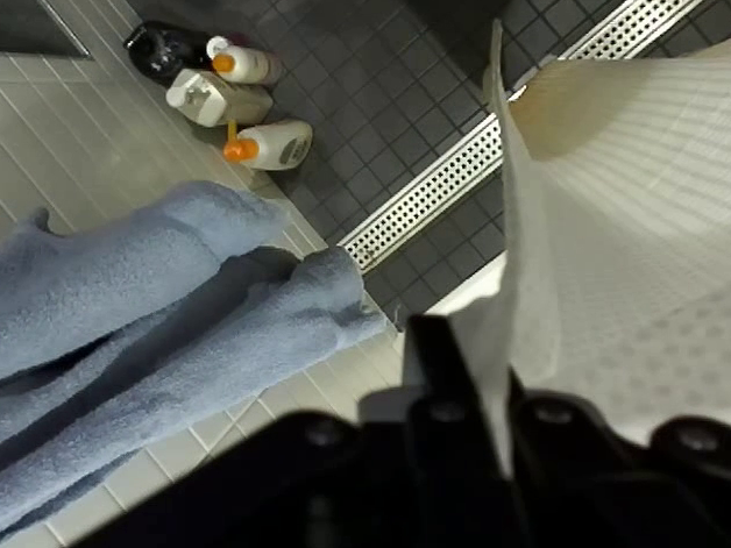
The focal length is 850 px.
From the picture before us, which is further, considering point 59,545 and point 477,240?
point 477,240

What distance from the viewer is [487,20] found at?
1.42 metres

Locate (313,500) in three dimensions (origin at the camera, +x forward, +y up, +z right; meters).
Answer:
(0.110, -0.029, -0.007)

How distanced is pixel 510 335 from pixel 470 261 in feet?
4.48

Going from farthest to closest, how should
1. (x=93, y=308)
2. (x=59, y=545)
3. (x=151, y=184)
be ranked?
(x=151, y=184), (x=59, y=545), (x=93, y=308)

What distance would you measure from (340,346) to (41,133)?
440mm

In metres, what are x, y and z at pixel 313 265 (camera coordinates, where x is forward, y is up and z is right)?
(0.858, 0.008, -0.053)

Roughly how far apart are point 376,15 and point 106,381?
41.48 inches

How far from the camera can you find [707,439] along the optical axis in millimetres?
123

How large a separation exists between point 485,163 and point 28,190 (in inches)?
32.84

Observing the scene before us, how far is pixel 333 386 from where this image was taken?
1162 millimetres

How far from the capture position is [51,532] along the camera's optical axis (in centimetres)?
58.7

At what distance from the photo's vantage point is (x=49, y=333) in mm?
489

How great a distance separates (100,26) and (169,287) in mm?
868

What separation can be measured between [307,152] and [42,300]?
3.439ft

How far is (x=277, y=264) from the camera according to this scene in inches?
36.17

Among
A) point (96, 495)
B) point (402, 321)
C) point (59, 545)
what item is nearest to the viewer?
point (59, 545)

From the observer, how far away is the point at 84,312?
524mm

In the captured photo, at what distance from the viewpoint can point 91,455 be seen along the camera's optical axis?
475mm

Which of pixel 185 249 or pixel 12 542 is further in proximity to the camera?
pixel 185 249

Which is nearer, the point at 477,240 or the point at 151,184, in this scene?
the point at 151,184

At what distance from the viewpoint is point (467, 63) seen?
1442mm

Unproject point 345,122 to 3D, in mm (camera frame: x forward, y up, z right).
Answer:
(1497, 265, -37)
